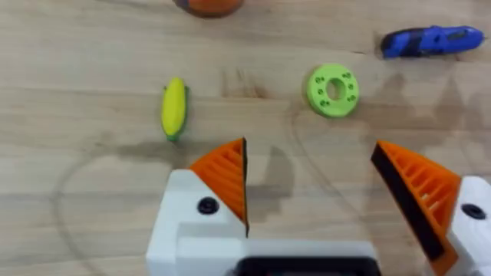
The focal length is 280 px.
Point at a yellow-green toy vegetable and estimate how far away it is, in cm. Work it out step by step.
Pixel: (174, 108)
Edges: (173, 140), (175, 78)
Apparent size = sqrt((175 - 173)^2 + (140 - 78)^2) = 62 px
Actual size ≈ 9.1 cm
Distance = focal length * actual size / apparent size = 280 * 9.1 / 62 = 41.1 cm
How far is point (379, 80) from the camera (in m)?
0.509
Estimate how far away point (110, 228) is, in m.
0.389
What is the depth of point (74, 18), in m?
0.397
